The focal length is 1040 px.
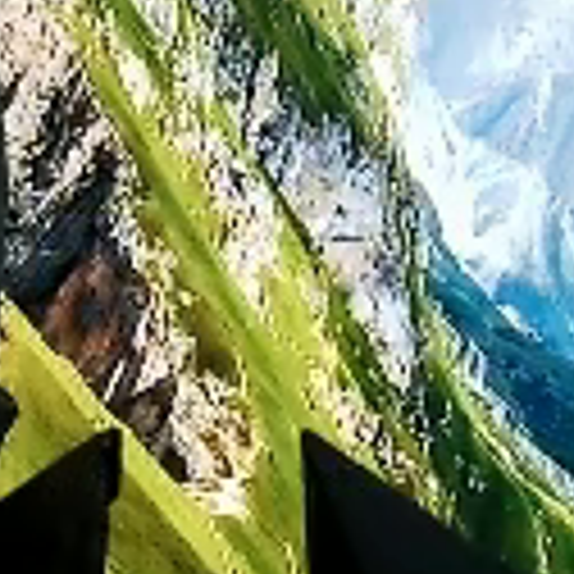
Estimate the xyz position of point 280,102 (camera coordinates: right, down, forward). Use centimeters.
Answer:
(-0.3, -8.5, 49.1)

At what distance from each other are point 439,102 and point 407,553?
384 mm

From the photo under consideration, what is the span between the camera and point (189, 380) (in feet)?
1.657

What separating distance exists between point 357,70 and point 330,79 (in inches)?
0.50

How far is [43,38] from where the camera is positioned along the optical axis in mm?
493

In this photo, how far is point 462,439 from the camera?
0.491 m

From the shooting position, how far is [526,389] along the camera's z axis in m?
0.487

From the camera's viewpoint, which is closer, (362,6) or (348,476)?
(348,476)

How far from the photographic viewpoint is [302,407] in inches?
19.75

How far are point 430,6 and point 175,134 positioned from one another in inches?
5.05

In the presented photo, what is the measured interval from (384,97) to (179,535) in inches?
9.06

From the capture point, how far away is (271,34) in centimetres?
48.9

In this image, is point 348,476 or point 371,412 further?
point 371,412

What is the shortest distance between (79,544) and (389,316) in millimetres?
366

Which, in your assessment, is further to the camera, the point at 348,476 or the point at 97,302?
the point at 97,302

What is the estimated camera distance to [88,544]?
13.9 centimetres

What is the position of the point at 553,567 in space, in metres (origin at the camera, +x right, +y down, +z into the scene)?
(0.122, 0.129, 0.490)

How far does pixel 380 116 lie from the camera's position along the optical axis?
486 mm

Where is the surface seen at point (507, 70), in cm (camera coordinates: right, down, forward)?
(9.7, -9.5, 48.0)

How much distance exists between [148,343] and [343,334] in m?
0.095

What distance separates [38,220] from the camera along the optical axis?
0.501m
